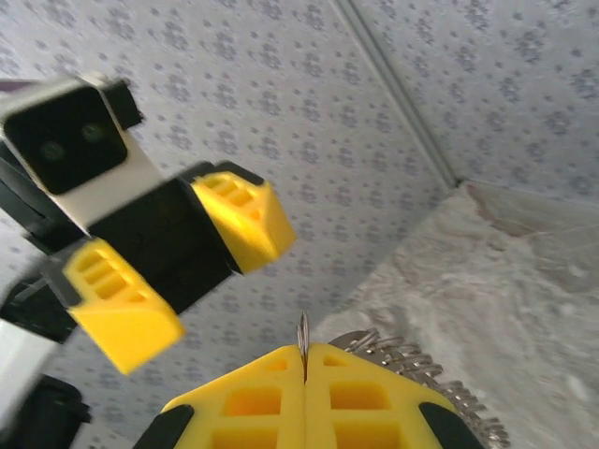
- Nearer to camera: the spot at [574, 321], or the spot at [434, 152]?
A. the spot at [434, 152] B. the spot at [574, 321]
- B. the spot at [574, 321]
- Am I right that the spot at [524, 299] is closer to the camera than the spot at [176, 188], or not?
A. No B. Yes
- A. No
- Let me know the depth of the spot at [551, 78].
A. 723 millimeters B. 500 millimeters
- B. 500 millimeters
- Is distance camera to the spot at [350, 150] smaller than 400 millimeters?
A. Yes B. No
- B. No
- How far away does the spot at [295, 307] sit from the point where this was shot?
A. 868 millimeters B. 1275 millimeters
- A. 868 millimeters
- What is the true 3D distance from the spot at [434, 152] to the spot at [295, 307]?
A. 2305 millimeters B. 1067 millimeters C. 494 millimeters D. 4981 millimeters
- C. 494 millimeters
